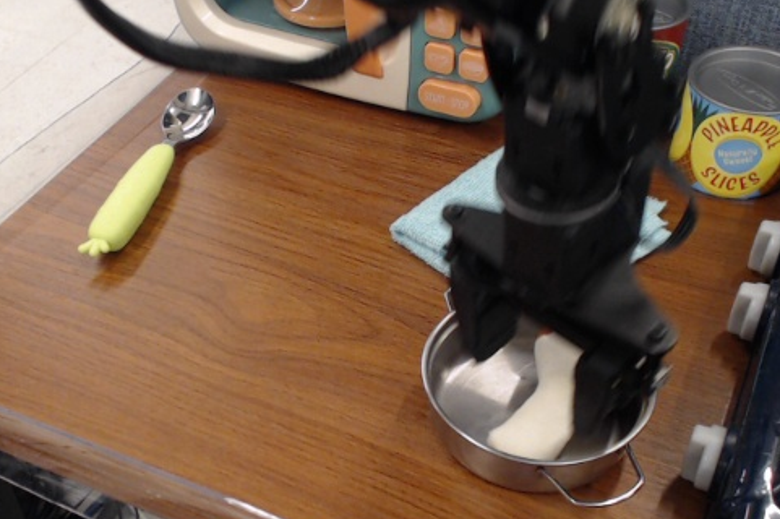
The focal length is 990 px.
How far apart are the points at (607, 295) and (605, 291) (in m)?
0.002
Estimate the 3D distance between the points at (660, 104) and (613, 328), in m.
0.077
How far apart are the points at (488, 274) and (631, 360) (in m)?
0.065
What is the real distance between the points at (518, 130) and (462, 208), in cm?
7.8
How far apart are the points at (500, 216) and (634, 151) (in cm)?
8.0
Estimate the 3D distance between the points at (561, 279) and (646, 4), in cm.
10.1
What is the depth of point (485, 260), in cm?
37.8
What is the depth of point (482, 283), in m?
0.377
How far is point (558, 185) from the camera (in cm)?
30.4
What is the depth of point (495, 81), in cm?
30.1
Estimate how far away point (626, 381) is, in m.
0.354
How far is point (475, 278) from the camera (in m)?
0.378
